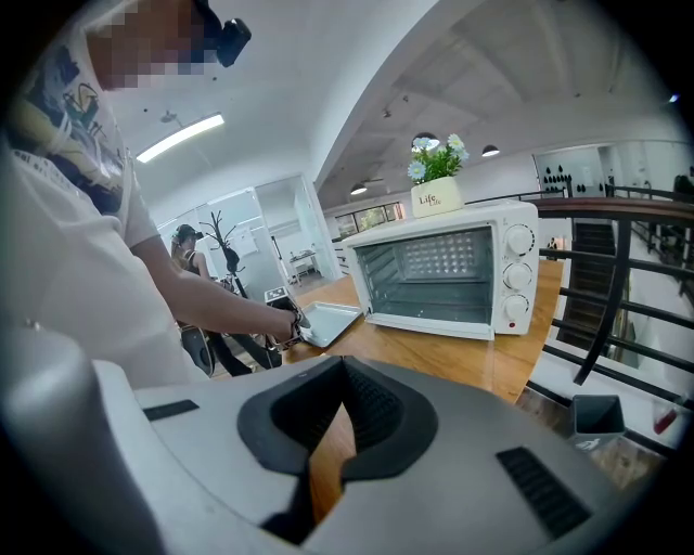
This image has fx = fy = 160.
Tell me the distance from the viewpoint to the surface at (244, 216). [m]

about 2.54 m

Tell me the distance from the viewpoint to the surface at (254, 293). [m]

about 2.74 m

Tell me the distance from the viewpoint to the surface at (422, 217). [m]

about 0.36 m

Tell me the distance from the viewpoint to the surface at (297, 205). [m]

about 3.37 m

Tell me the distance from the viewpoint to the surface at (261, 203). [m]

about 2.99 m

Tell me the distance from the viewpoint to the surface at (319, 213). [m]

about 2.97 m

